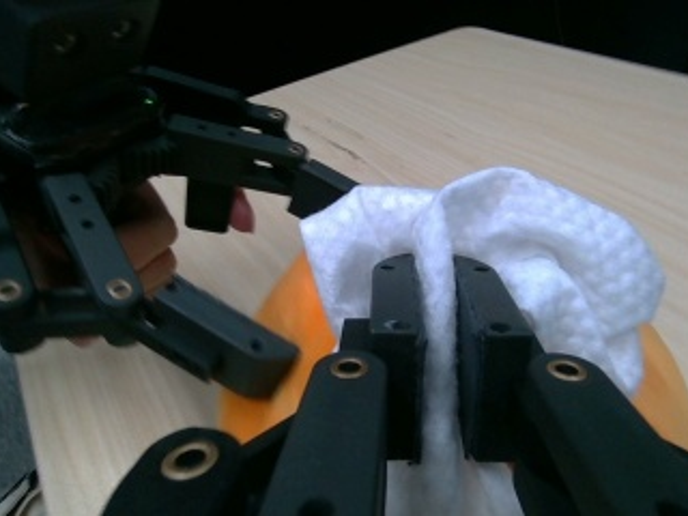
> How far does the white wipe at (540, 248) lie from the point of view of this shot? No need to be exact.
4 in, roughly.
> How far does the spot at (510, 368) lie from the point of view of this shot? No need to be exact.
3 in, roughly.
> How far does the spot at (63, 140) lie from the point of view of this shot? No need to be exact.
6 in, roughly.
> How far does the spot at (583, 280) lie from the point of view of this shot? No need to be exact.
4 in, roughly.
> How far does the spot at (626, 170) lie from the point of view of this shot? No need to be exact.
13 in, roughly.
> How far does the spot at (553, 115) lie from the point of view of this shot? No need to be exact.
16 in, roughly.
